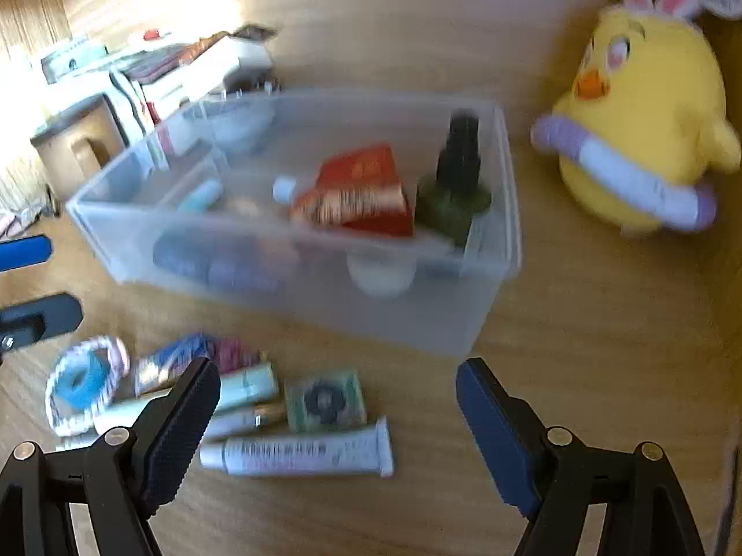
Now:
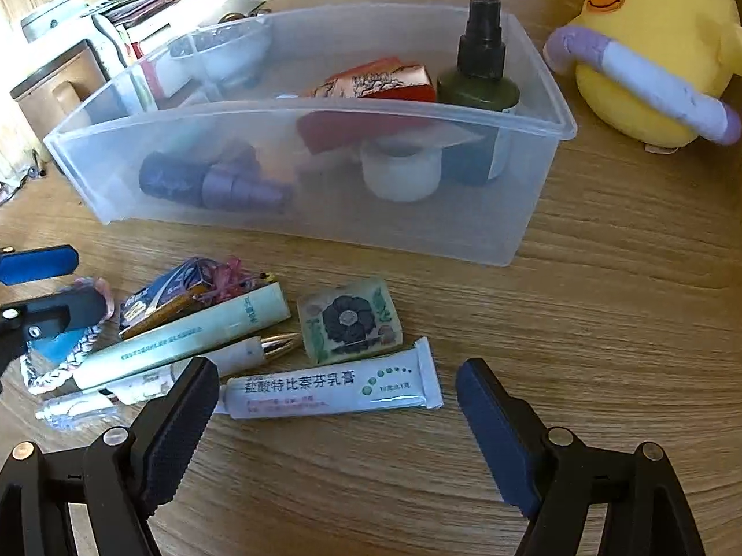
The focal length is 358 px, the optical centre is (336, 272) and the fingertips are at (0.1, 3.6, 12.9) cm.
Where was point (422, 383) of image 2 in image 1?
[379, 454]
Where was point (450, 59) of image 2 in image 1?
[432, 163]
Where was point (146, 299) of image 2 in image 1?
[158, 363]
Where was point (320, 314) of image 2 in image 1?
[302, 395]
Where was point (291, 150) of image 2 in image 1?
[286, 245]
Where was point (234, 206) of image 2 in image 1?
[236, 289]
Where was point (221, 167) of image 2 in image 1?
[226, 254]
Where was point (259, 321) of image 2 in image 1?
[253, 394]
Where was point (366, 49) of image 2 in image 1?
[361, 128]
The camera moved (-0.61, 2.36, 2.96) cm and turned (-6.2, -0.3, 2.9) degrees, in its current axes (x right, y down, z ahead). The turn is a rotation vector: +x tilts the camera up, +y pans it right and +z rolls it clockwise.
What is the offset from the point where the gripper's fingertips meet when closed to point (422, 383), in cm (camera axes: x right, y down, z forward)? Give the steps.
Same point in image 1: (379, 454)
Lens distortion: significant, but it mostly cancels in the depth
Without the rotation = (379, 454) rotated by (6.2, 0.3, -2.9) degrees = (387, 405)
Parallax in x = 387 - 422 = -35 px
Pixels from centre = 387 - 336 = 51 px
Depth = (focal length * move right - pixels from centre * move ahead) / parallax = (358 * (-0.61) - 51 * 2.96) / (-35) = (-218.38 - 150.96) / (-35) = -369.34 / (-35) = 10.6 cm
Right of the camera ~ 2.7 cm
Down from the camera ~ 3.4 cm
Offset = (right, down, depth) - fingertips = (2.7, 3.4, 10.6) - (0.1, 3.6, 12.9) = (2.6, -0.2, -2.3) cm
Between the fingers? maybe
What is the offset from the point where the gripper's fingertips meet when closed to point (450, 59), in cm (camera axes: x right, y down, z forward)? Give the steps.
Same point in image 1: (432, 163)
Lens distortion: too large to triangulate
Estimated depth ~ 20.5 cm
Right of the camera ~ 7.8 cm
Down from the camera ~ -14.5 cm
Offset = (right, down, depth) - fingertips = (7.8, -14.5, 20.5) - (0.1, 3.6, 12.9) = (7.7, -18.1, 7.6) cm
Between the fingers? no
